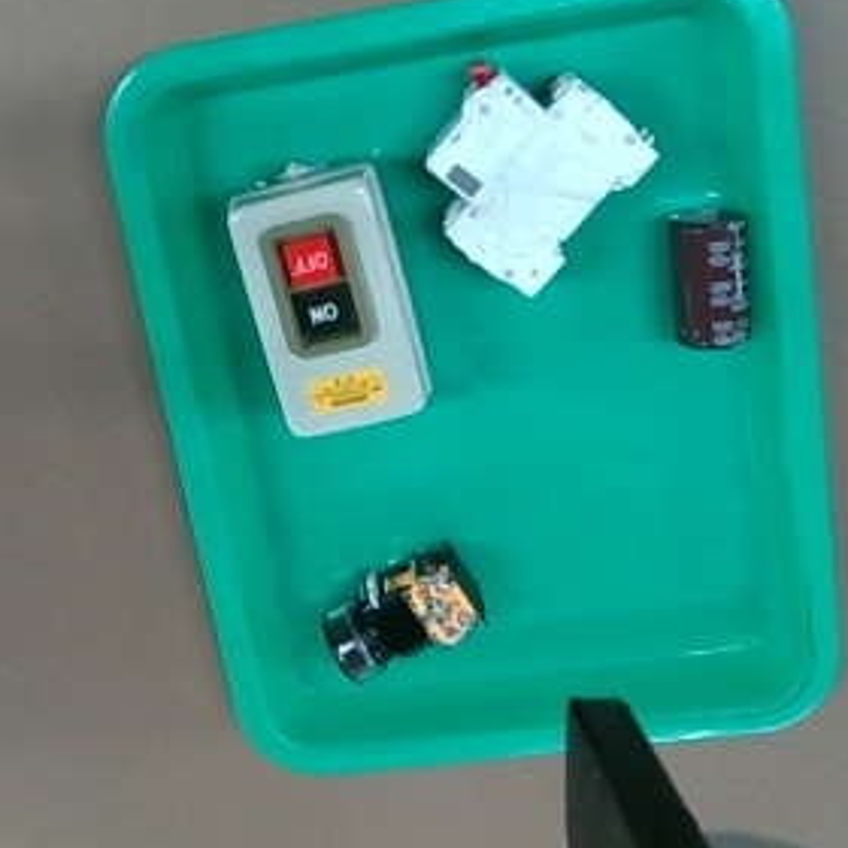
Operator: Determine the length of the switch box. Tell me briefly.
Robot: Approximately 102 millimetres.
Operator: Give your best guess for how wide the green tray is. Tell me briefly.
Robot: 259 millimetres or so.
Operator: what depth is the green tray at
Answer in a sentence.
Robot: The camera is 505 millimetres from the green tray.
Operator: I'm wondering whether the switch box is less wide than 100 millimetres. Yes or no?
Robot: Yes
